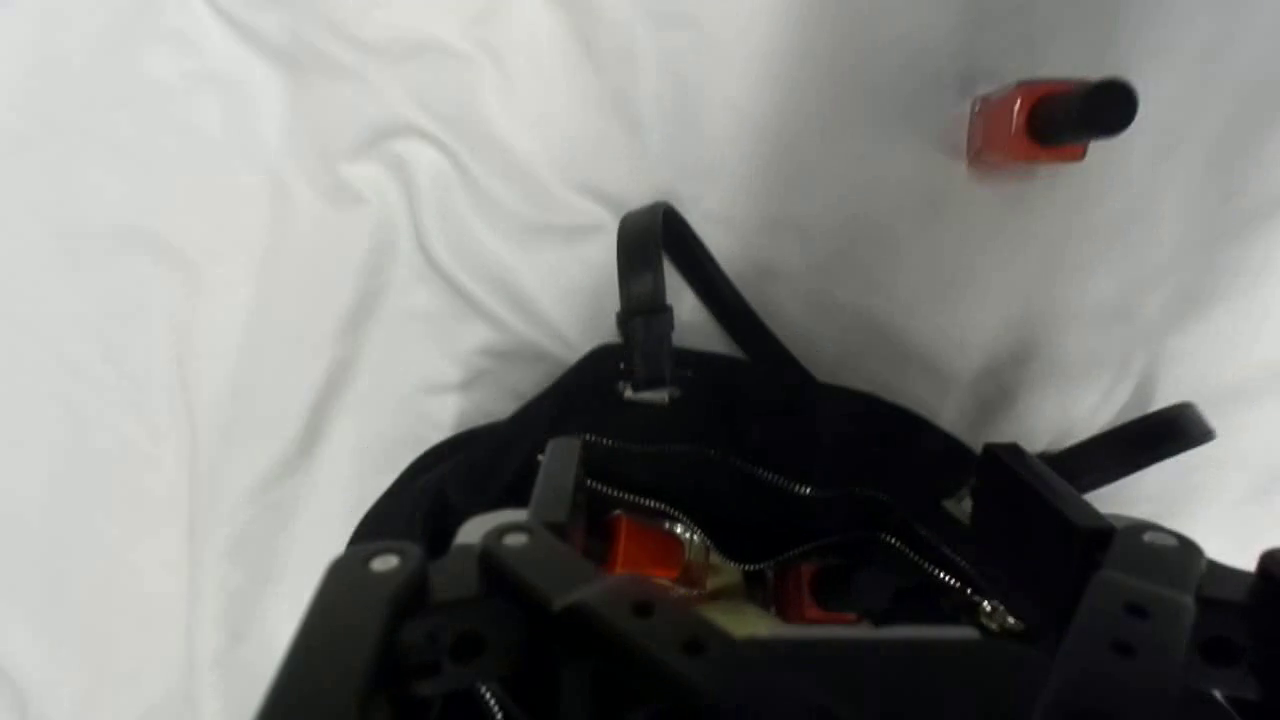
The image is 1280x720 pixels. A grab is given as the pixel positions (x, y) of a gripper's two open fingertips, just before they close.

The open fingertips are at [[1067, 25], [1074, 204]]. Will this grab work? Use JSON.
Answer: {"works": true}

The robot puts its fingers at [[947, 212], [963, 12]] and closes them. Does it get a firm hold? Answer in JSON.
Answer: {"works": false, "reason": "misses"}

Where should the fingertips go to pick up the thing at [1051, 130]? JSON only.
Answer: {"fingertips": [[1049, 51], [1064, 187]]}

